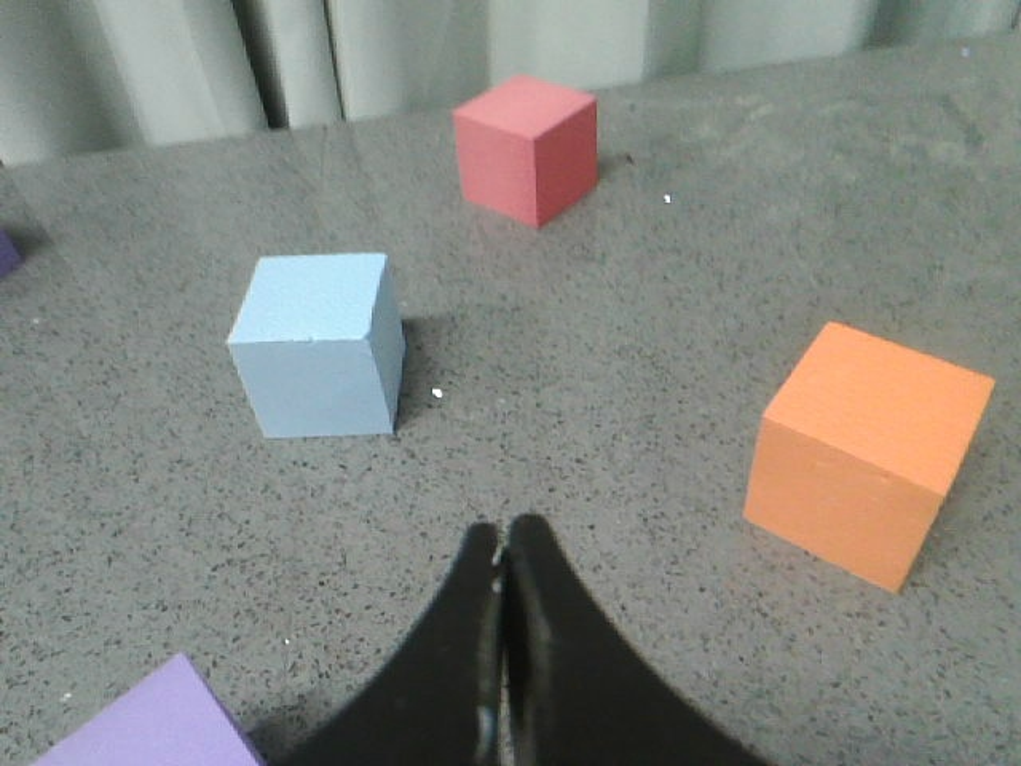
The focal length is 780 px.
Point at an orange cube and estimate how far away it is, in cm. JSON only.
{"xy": [865, 452], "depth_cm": 25.5}
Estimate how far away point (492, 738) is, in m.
0.065
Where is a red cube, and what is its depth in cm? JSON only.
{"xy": [525, 147], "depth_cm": 43.4}
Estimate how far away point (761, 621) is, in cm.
28.2
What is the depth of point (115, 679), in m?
0.286
